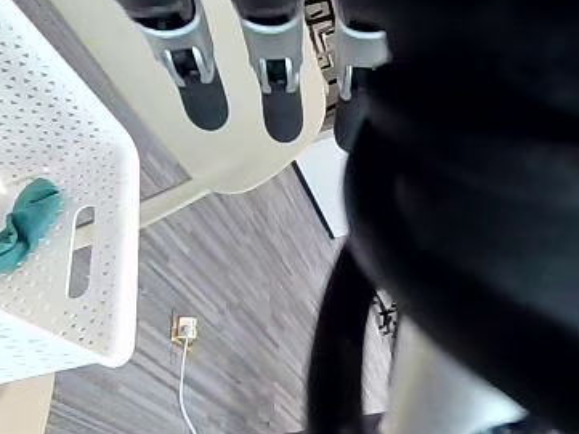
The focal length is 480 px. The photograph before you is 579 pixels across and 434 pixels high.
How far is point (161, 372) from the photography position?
1.323 metres

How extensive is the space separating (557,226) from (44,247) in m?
0.440

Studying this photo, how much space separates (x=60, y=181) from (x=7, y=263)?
87 millimetres

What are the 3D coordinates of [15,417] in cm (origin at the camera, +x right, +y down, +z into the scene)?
(-21.9, 16.2, 40.5)

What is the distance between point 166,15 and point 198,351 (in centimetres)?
152.0

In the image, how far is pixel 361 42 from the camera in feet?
0.389

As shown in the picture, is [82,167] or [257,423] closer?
[82,167]

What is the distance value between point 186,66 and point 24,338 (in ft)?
0.803

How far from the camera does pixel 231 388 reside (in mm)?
1672

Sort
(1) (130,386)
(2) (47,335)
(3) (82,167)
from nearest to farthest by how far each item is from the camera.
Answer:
(2) (47,335), (3) (82,167), (1) (130,386)

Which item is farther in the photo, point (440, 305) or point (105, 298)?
point (105, 298)

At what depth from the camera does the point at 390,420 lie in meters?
0.106

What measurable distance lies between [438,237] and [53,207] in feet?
1.415

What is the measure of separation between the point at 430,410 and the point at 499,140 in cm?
6.0

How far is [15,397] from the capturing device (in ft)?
1.348

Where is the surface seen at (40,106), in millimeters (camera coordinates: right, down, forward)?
(-201, -90, 421)

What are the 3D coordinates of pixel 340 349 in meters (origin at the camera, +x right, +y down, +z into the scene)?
(0.011, 0.028, 0.099)

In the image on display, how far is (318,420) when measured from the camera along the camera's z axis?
3.90 inches

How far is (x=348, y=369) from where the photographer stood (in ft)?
0.324

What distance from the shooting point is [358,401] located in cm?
9.9

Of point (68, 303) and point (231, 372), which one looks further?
point (231, 372)

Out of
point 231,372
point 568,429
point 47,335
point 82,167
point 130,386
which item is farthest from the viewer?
point 231,372

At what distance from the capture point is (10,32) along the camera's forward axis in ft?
1.223
